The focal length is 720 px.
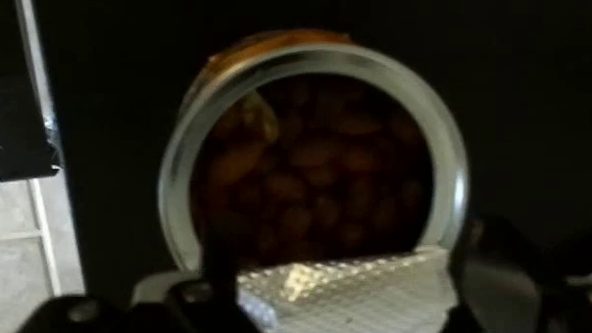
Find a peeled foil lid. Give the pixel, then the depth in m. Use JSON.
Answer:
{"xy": [360, 316], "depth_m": 0.211}

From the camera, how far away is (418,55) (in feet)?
0.864

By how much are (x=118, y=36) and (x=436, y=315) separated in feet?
0.459

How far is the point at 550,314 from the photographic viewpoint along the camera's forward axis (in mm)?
135

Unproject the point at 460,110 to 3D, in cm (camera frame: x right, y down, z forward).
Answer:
(5.9, -2.0, 27.1)

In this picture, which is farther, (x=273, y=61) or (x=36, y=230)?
(x=36, y=230)

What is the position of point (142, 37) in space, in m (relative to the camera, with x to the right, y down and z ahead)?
(-0.054, -0.045, 0.248)

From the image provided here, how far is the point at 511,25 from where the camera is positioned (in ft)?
0.869

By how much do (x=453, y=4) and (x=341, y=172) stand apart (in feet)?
0.251

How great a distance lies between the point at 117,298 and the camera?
0.901 feet

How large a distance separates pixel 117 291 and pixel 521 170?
0.161 m

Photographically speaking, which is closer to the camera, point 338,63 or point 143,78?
point 338,63

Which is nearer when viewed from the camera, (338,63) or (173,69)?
(338,63)

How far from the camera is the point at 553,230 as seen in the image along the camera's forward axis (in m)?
0.289

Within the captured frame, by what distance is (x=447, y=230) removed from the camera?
8.45 inches

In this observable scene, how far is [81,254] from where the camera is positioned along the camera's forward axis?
0.268m

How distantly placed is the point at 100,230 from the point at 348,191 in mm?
98

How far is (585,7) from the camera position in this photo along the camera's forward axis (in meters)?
0.267
